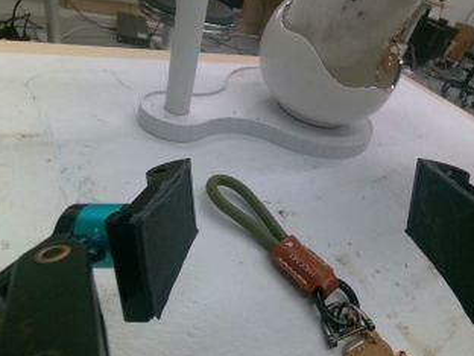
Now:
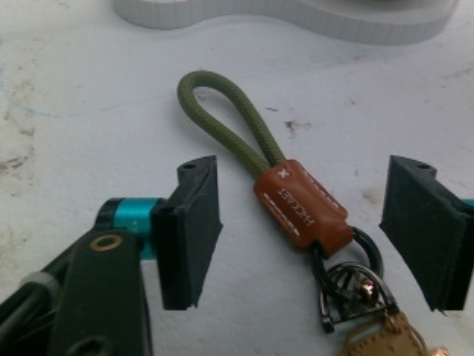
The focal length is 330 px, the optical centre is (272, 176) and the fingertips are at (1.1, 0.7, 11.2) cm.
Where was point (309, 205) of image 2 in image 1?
[310, 264]
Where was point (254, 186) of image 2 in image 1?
[268, 254]
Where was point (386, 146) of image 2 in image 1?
[345, 228]
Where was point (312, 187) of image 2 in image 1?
[308, 253]
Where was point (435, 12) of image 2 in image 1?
[360, 139]
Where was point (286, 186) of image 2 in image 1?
[293, 252]
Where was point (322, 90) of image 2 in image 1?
[297, 189]
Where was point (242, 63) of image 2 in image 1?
[241, 168]
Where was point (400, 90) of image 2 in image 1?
[346, 190]
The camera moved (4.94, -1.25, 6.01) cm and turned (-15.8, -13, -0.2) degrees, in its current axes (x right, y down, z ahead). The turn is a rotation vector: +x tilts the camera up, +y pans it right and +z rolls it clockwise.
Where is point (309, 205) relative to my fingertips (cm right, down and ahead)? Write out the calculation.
In image 1: (310, 264)
Lens distortion: small
Without the rotation = (310, 264) rotated by (15.8, 13, 0.2) degrees = (387, 173)
Shift in x = 387 − 309 = 78 px
Pixels from centre = 387 − 272 = 115 px
Depth = (focal length × move right − pixels from centre × move ahead) / shift = (330 × 4.94 − 115 × 6.01) / 78 = (1630.2 − 691.15) / 78 = 939.05 / 78 = 12.0 cm
Right of the camera = (x − centre x) × depth / focal length = (309 − 272) × 12.0 / 330 = 1.3 cm
Down from the camera = (y − centre y) × depth / focal length = (205 − 176) × 12.0 / 330 = 1.1 cm
Offset = (right, down, depth) − fingertips = (1.3, 1.1, 12.0) − (1.1, 0.7, 11.2) = (0.2, 0.4, 0.8) cm
If I closed now, would that point be between the fingertips? maybe
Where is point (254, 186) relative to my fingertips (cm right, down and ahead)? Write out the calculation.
In image 1: (268, 254)
Lens distortion: small
Without the rotation = (268, 254) rotated by (15.8, 13, 0.2) degrees = (343, 162)
Shift in x = 343 − 254 = 89 px
Pixels from centre = 343 − 272 = 71 px
Depth = (focal length × move right − pixels from centre × move ahead) / shift = (330 × 4.94 − 71 × 6.01) / 89 = (1630.2 − 426.71) / 89 = 1203.49 / 89 = 13.5 cm
Right of the camera = (x − centre x) × depth / focal length = (254 − 272) × 13.5 / 330 = -0.7 cm
Down from the camera = (y − centre y) × depth / focal length = (186 − 176) × 13.5 / 330 = 0.4 cm
Offset = (right, down, depth) − fingertips = (-0.7, 0.4, 13.5) − (1.1, 0.7, 11.2) = (-1.8, -0.3, 2.3) cm
If I closed now, would that point be between the fingertips? no
